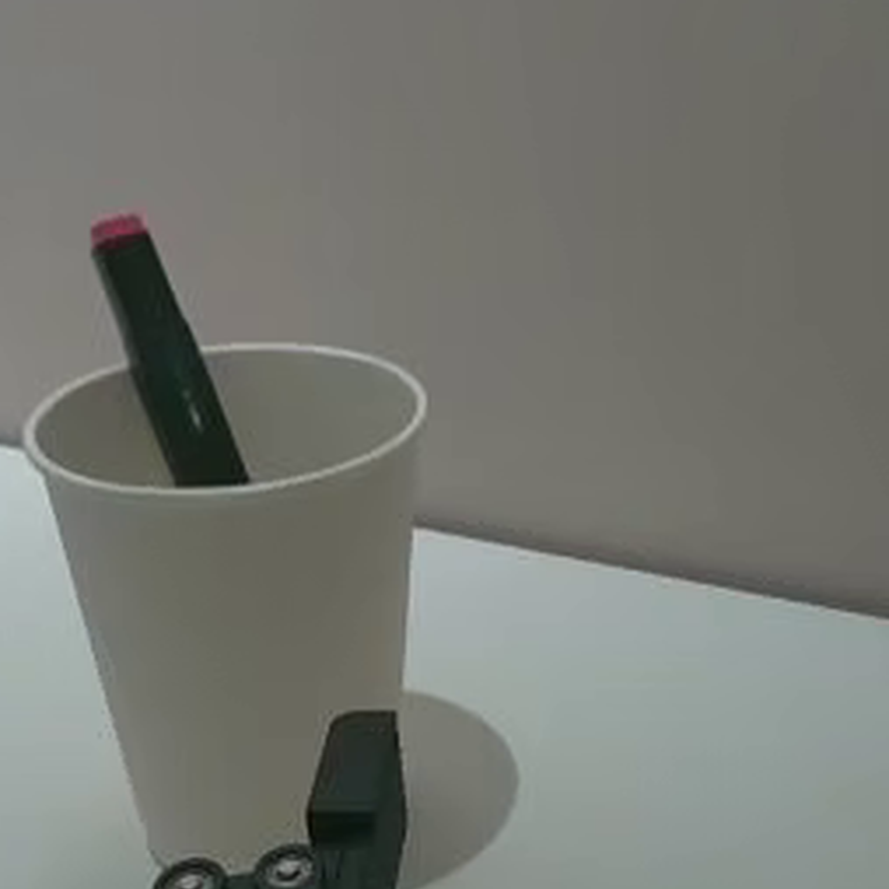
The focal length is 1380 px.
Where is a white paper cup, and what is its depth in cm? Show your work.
Location: (239, 607)
Edge pixels: (93, 644), (411, 545)
Apparent span = sqrt((411 - 93)^2 + (644 - 545)^2) = 333 px
True span: about 7.1 cm
Depth = focal length * true span / apparent span = 1380 * 7.1 / 333 = 29.4 cm
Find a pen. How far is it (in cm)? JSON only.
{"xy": [169, 372], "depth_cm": 32.7}
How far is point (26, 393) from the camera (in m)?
0.569
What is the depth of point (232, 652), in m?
0.290
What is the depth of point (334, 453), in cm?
34.8
